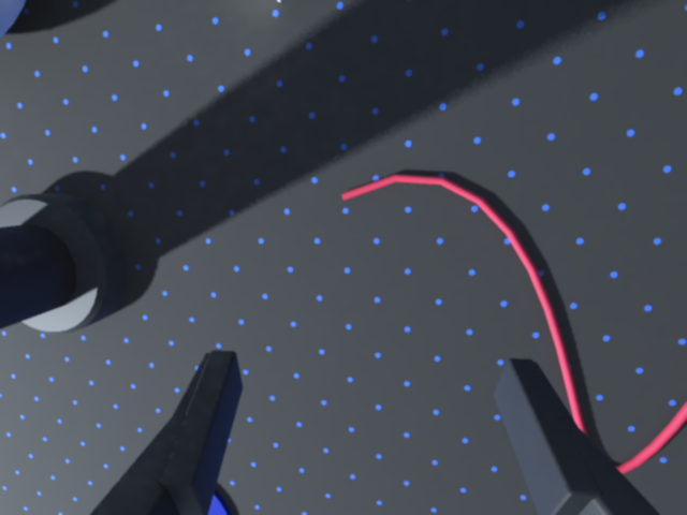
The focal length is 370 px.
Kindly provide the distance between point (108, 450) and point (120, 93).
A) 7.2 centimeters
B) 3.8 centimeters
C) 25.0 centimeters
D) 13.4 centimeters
C)

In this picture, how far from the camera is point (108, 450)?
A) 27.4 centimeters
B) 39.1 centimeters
A)

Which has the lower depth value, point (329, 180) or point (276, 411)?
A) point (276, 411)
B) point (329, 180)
B)

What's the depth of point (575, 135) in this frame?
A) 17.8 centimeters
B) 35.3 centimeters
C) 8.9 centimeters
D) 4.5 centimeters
A)

